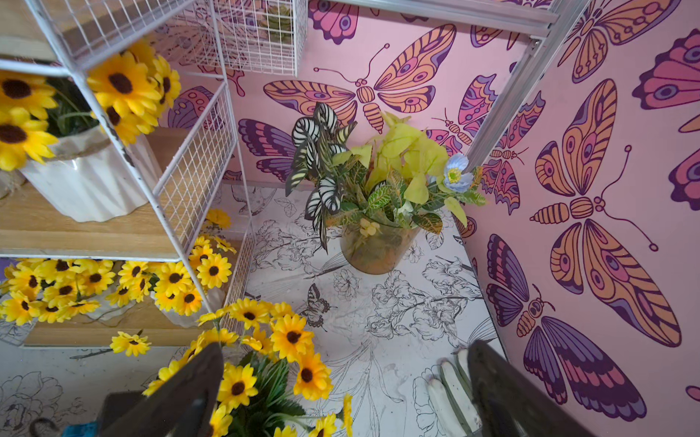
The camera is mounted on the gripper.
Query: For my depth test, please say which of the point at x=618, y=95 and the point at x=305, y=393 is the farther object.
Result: the point at x=618, y=95
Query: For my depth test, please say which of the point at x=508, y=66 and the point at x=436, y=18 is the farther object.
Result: the point at x=508, y=66
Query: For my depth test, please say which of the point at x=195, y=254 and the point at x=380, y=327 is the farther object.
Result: the point at x=380, y=327
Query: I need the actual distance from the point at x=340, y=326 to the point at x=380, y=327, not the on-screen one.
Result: 74 mm
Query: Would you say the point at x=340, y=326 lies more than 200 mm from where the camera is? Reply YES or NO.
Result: YES
